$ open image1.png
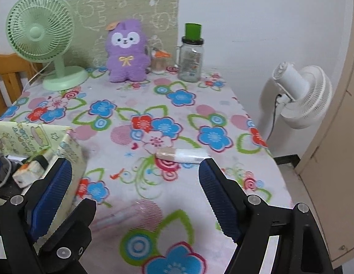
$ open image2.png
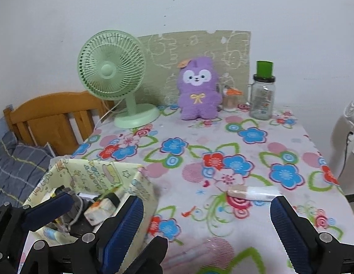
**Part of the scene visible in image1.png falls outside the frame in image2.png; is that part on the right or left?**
right

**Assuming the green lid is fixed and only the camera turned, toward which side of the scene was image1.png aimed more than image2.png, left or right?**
right

